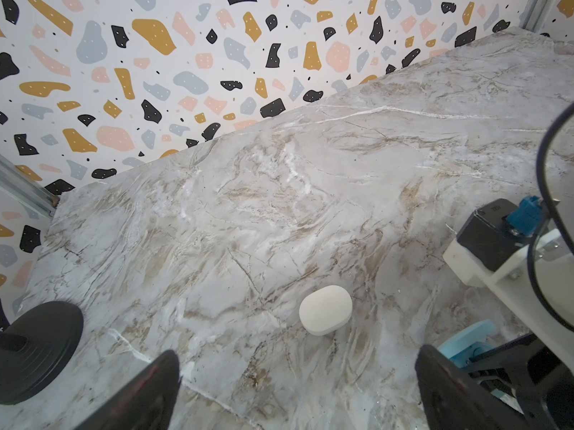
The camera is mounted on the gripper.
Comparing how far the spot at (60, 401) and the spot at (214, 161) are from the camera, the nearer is the spot at (60, 401).
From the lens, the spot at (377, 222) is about 13.1 in away.
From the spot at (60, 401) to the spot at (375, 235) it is 16.6 in.
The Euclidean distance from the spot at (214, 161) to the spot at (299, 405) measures 16.4 in.
